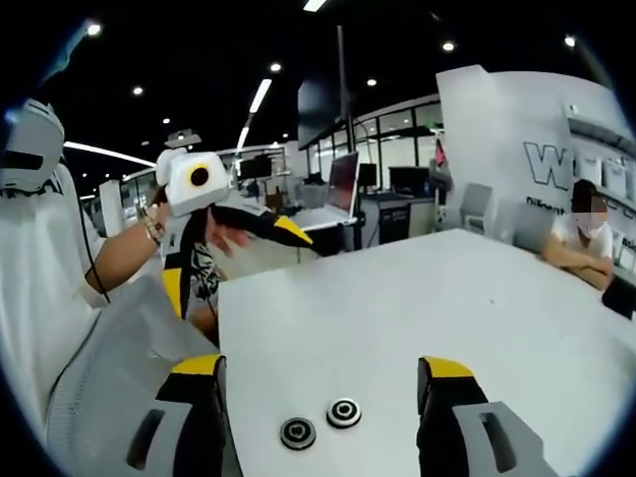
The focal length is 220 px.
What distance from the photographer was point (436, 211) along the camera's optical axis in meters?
2.158

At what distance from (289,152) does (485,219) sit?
445.9cm

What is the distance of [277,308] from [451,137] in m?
2.721

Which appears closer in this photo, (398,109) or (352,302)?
(352,302)

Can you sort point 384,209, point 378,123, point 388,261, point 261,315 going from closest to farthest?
1. point 261,315
2. point 388,261
3. point 384,209
4. point 378,123

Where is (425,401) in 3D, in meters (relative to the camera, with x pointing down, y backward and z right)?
(0.093, -0.086, 0.062)

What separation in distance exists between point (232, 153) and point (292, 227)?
17.113 ft

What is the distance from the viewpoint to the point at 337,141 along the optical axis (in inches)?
177.46

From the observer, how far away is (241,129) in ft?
13.498

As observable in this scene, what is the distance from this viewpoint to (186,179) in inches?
7.69

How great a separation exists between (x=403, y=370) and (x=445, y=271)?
1.354ft

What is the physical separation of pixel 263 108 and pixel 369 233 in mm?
3164

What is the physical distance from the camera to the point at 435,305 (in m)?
0.416

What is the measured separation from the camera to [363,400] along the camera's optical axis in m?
0.226

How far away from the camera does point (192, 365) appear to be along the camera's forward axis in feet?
0.347

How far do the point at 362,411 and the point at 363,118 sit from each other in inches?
184.44

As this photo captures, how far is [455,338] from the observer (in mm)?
309

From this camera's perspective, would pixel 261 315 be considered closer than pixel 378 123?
Yes

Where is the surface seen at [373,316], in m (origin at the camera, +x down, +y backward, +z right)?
(0.159, -0.408, 0.114)

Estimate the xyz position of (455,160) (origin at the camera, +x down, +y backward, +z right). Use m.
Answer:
(-0.962, -2.066, 1.616)

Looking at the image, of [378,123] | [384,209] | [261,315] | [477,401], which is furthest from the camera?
[378,123]

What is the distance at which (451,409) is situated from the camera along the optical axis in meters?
0.065

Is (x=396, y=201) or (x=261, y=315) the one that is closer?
(x=261, y=315)
